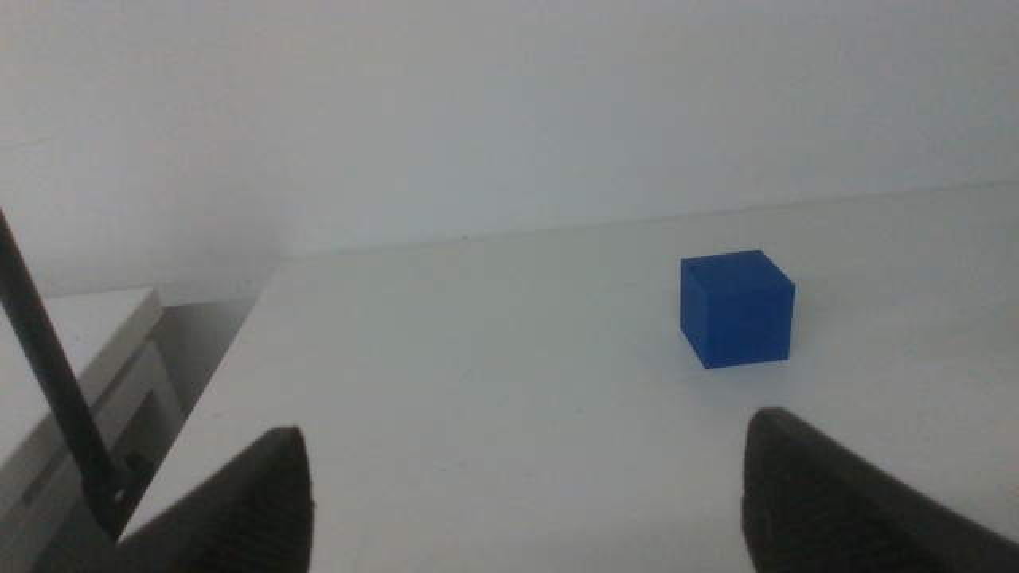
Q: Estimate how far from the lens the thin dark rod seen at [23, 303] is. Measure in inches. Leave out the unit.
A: 16.2
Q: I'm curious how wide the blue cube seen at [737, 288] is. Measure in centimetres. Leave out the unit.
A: 6.9
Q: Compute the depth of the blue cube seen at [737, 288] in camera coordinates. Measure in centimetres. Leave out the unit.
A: 41.8
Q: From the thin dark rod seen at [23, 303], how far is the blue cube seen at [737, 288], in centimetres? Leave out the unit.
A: 40.9
